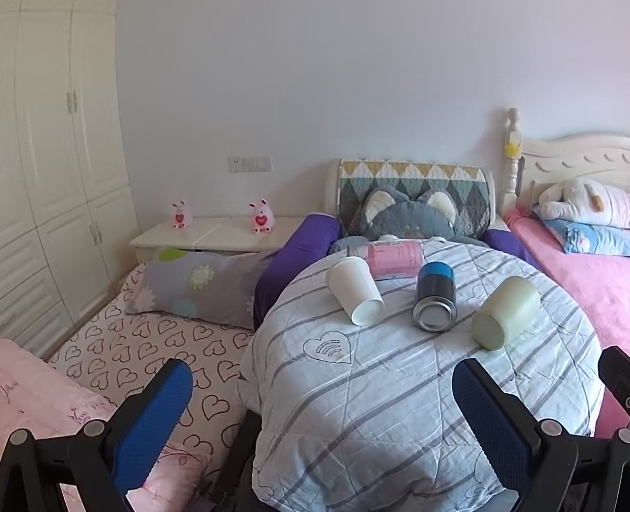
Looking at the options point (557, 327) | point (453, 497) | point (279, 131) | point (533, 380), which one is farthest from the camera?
point (279, 131)

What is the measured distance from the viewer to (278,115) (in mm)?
1459

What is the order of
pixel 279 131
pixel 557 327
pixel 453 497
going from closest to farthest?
pixel 453 497 < pixel 557 327 < pixel 279 131

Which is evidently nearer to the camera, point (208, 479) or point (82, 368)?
point (208, 479)

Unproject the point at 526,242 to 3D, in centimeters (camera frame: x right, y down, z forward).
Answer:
(83.7, -6.2, 104.1)

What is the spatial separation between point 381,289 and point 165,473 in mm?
560

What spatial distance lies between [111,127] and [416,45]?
1838 millimetres

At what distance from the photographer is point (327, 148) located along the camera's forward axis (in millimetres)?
1467

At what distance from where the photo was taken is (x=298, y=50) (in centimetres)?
129.1

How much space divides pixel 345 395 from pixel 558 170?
1.517 m

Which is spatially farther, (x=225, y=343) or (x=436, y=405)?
(x=225, y=343)

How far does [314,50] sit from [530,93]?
3.432 ft

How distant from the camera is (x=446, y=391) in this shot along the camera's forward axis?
320mm

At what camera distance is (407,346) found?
39.8 cm

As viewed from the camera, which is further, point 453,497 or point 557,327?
point 557,327

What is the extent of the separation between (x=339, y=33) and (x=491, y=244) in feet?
3.789

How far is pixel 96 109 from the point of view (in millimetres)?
1450

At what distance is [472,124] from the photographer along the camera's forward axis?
1.230 metres

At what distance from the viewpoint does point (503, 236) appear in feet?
3.551

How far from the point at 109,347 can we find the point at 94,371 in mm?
142

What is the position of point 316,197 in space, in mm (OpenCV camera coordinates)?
(9, -298, 1580)

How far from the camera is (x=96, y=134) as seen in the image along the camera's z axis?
4.904ft

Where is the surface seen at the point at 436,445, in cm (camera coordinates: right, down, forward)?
(12.3, 19.0, 25.9)
